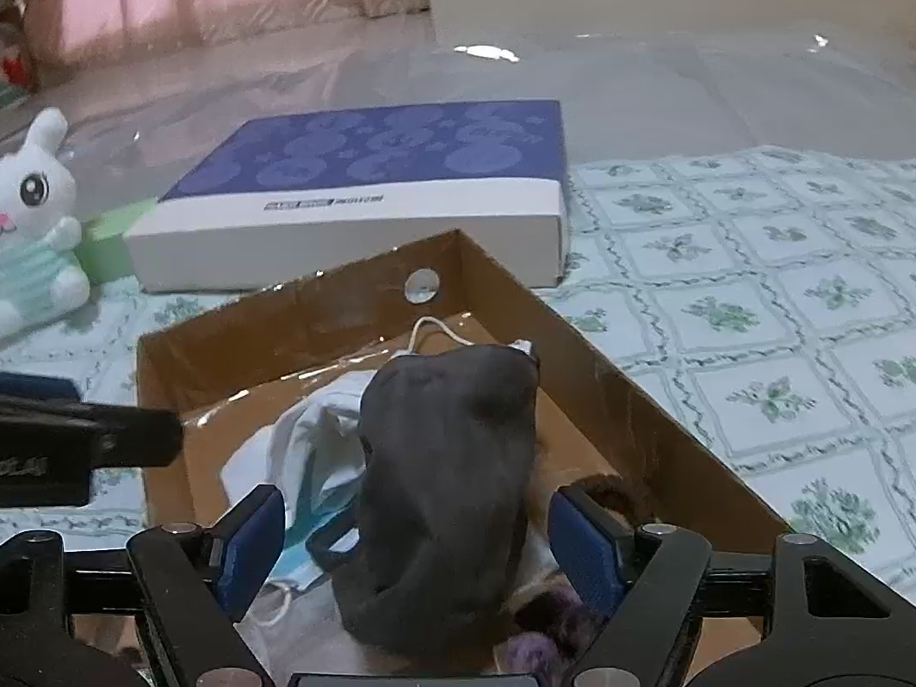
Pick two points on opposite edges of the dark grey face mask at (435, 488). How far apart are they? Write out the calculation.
Physical size ~ 11.6 cm
Edge pixels: (380, 647), (485, 346)
Size in pixels = sqrt((485 - 380)**2 + (647 - 346)**2) = 319 px
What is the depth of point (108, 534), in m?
0.320
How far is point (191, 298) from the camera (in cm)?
51.4
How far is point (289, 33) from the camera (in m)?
1.732
